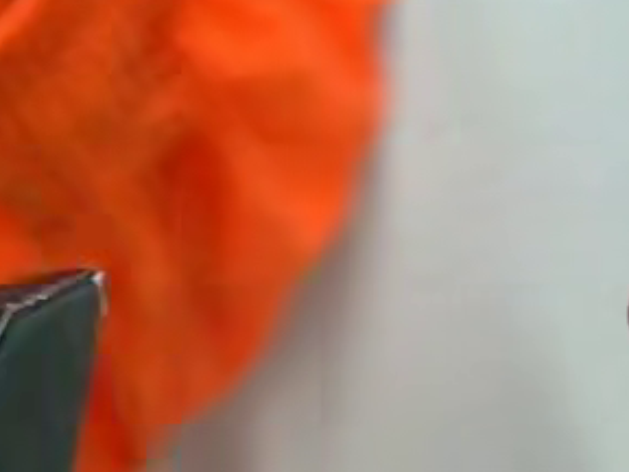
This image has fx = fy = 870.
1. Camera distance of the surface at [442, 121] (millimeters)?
249 mm
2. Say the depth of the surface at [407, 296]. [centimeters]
23.2 cm
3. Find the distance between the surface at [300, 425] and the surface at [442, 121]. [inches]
3.8 in
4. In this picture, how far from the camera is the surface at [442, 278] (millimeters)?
235 mm
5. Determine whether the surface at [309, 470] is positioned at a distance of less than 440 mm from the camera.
yep
